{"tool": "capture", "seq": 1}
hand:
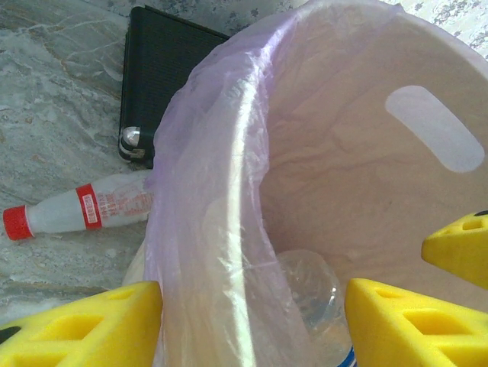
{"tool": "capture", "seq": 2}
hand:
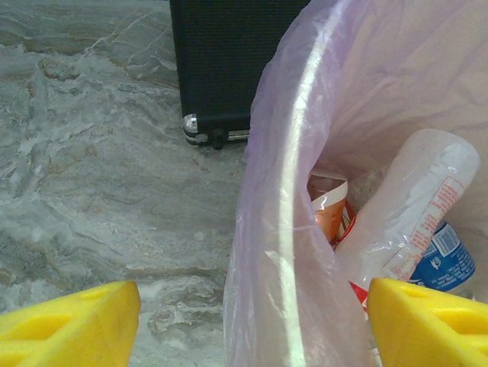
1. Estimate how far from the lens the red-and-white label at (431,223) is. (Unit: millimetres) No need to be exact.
217 mm.
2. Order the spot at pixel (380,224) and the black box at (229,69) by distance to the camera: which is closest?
The spot at pixel (380,224).
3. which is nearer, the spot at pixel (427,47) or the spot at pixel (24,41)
The spot at pixel (427,47).
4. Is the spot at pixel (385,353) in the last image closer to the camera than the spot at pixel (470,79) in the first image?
Yes.
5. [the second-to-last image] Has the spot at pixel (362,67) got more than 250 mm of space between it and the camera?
No.
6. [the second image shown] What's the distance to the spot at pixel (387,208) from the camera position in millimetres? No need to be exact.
226 mm.
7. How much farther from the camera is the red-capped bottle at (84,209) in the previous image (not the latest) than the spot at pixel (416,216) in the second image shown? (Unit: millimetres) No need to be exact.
67 mm.
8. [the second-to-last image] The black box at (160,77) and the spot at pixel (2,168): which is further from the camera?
The black box at (160,77).
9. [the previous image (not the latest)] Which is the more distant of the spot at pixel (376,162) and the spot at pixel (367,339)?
The spot at pixel (376,162).
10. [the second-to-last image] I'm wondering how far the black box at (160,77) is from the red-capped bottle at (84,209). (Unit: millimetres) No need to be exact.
176 mm.
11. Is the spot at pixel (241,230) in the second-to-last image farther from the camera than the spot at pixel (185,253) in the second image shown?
No.
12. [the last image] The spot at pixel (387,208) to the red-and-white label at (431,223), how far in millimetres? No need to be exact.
32 mm.
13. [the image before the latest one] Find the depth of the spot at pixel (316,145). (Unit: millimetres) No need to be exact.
260 mm.
